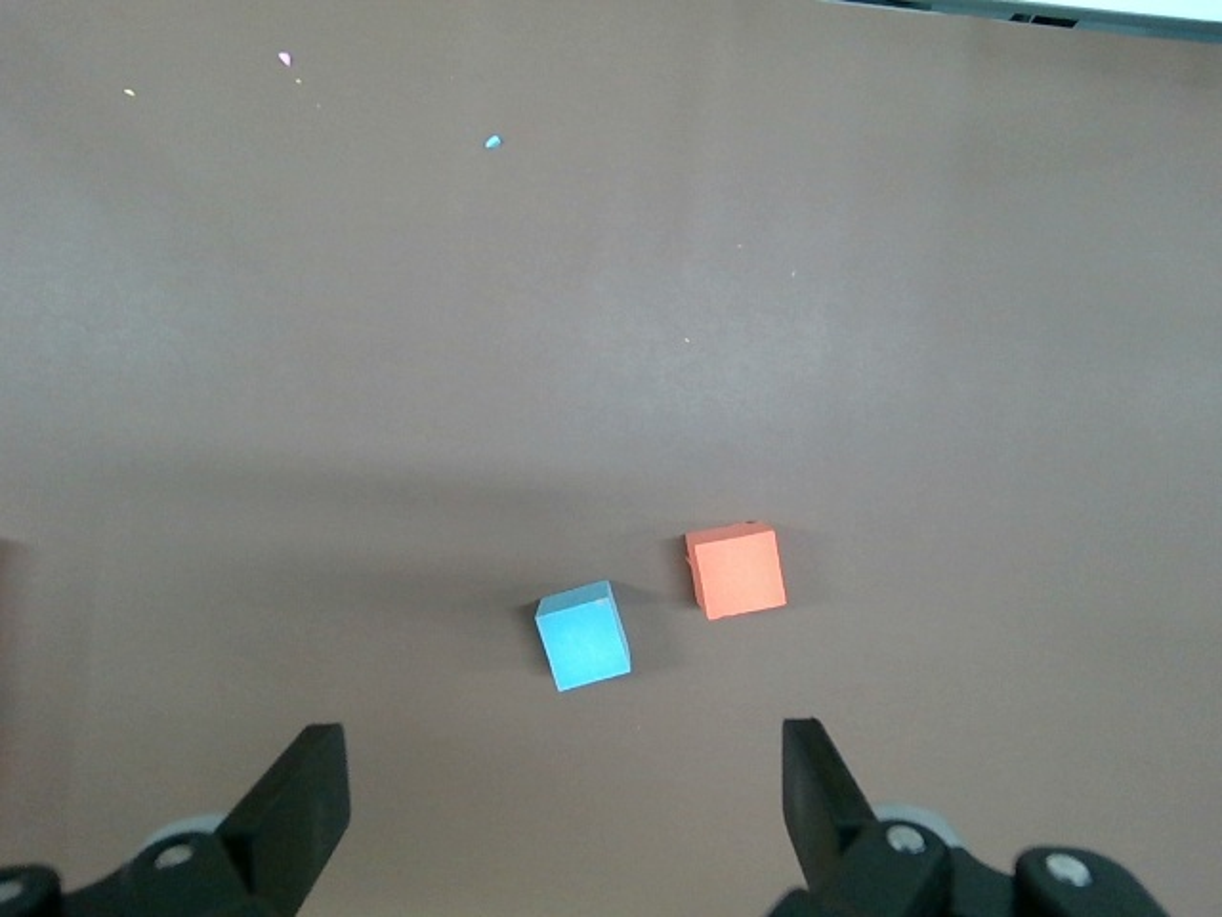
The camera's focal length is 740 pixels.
Operator: Is the blue block at <579, 619> too wide to grasp if the fingers open to 4 centimeters?
A) Yes B) No
Robot: A
Operator: From the blue block at <579, 619> to the orange block at <736, 558>: what is the 3D move in camera-relative left/right, up/down and forward/back?
A) left: 11.8 centimeters, up: 4.7 centimeters, back: 0.4 centimeters B) left: 11.8 centimeters, down: 4.7 centimeters, back: 0.4 centimeters C) right: 11.8 centimeters, down: 4.7 centimeters, back: 0.4 centimeters D) right: 11.8 centimeters, up: 4.7 centimeters, back: 0.4 centimeters
Robot: D
